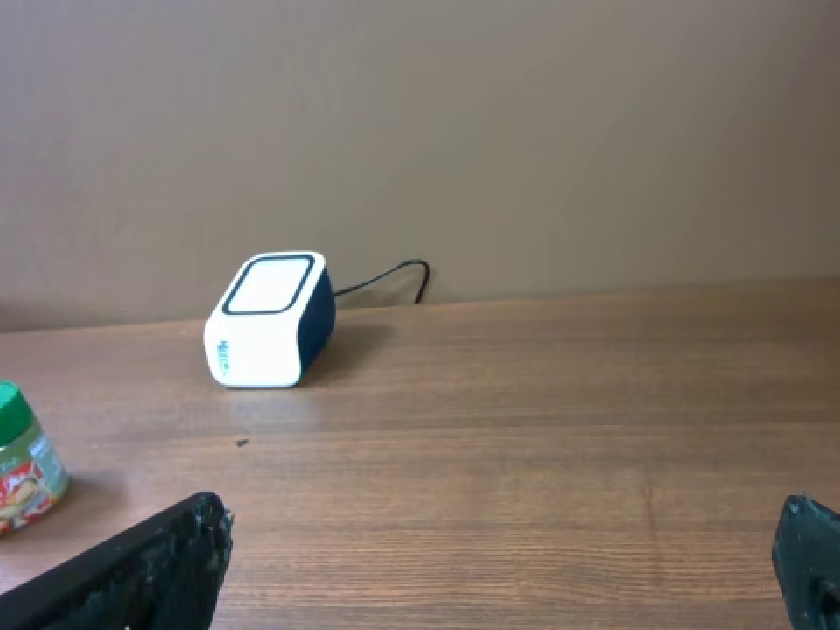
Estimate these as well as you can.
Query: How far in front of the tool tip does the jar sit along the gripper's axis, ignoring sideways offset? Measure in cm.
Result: Still 20.7 centimetres.
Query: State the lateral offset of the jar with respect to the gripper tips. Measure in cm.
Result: From here, 31.5 centimetres to the left.
